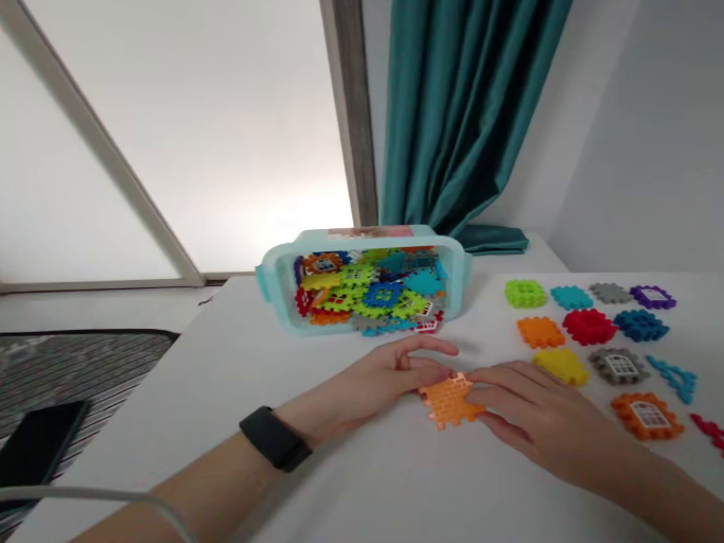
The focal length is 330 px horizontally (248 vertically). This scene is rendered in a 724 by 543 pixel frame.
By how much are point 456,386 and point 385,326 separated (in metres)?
0.158

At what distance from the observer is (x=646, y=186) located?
72.0 centimetres

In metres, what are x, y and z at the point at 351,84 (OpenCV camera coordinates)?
(-0.031, -0.657, 0.824)

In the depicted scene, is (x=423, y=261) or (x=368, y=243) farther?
(x=423, y=261)

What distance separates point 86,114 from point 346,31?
0.807 metres

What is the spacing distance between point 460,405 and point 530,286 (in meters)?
0.272

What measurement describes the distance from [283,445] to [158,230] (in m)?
1.410

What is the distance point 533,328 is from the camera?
43.5 cm

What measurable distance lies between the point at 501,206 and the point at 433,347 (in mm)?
967

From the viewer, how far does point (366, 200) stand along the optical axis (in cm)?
111.6

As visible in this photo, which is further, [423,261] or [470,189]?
[470,189]

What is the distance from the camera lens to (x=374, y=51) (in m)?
0.749

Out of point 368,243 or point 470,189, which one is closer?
point 368,243

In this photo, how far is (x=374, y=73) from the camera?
79.4cm

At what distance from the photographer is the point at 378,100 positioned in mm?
844

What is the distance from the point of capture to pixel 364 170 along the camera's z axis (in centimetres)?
102.3

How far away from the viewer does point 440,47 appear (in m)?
0.604

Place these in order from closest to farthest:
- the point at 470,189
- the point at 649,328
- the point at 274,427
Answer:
the point at 274,427, the point at 649,328, the point at 470,189

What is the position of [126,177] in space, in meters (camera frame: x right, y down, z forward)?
(-0.761, -0.421, 1.226)

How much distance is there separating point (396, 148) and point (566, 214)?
64.1 centimetres

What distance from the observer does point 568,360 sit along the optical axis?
0.388m

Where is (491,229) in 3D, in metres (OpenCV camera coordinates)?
(0.485, -0.204, 1.164)

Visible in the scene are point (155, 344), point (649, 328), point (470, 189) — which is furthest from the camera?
point (470, 189)
